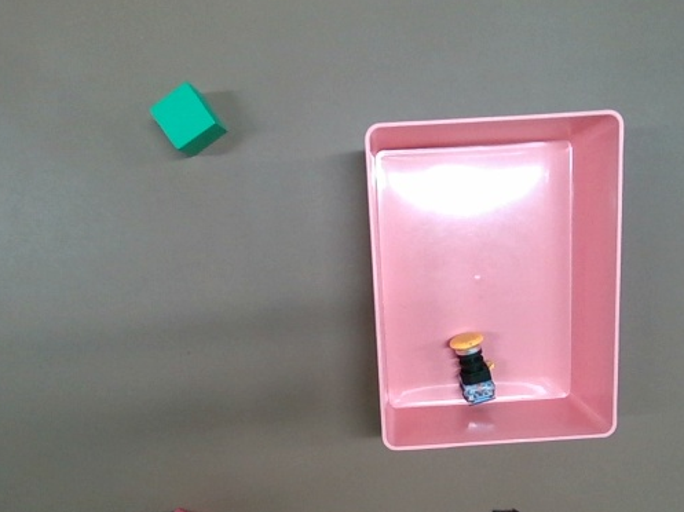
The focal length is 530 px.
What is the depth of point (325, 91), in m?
0.569
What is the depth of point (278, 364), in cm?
62.9
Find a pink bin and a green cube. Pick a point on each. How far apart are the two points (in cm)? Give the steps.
Pink bin: at (497, 209), depth ≈ 59.3 cm
Green cube: at (185, 116), depth ≈ 52.7 cm
Difference in the image plane ≈ 33.5 cm
Depth difference = 59.3 - 52.7 = 6.6 cm
Straight-line distance = √(difference in the image plane² + depth difference²) = √(33.5² + 6.6²) = 34.1 cm
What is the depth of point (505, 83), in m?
0.568
